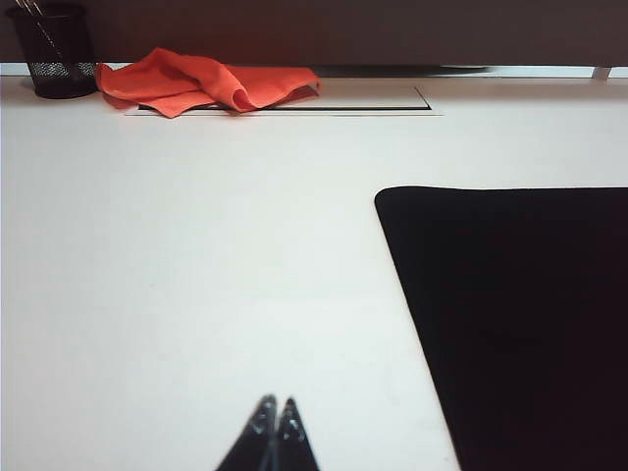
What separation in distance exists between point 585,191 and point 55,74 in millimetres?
623

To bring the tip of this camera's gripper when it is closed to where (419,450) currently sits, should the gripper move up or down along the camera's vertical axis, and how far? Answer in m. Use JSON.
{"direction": "down", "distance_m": 0.066}

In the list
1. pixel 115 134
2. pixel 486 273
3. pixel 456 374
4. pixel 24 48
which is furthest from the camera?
pixel 24 48

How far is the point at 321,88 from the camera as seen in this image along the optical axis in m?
0.643

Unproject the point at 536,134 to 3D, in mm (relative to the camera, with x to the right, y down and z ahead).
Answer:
(253, -121, 531)

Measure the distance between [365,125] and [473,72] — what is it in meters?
0.298

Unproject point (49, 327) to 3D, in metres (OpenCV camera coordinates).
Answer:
(-0.167, 0.055, 0.273)

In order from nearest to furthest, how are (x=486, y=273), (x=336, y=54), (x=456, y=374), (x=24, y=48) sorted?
1. (x=456, y=374)
2. (x=486, y=273)
3. (x=24, y=48)
4. (x=336, y=54)

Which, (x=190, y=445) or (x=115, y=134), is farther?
(x=115, y=134)

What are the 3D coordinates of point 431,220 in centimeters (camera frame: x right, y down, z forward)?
(9.1, -1.4, 37.4)

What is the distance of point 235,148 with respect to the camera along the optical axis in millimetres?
478

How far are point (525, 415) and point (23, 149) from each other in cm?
50.7

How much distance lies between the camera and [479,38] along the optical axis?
25.92 inches

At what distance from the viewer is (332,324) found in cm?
28.1

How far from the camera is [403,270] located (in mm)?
321

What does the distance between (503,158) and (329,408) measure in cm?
35.5

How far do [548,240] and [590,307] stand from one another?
73mm

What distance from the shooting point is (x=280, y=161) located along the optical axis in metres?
0.458

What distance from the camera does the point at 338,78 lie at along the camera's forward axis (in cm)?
68.4

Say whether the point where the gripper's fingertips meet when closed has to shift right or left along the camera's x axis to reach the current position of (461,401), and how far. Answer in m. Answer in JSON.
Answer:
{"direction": "right", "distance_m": 0.083}

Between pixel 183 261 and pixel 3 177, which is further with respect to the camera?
pixel 3 177

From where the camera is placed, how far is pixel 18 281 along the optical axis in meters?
0.305

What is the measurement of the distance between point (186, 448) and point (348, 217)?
0.722ft

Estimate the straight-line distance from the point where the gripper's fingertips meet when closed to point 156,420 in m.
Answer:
0.161

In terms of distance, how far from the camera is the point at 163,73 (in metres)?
0.619

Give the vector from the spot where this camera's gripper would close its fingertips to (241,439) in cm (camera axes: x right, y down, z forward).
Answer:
(-3.0, 6.1, 12.4)

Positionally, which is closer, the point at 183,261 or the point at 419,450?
the point at 419,450
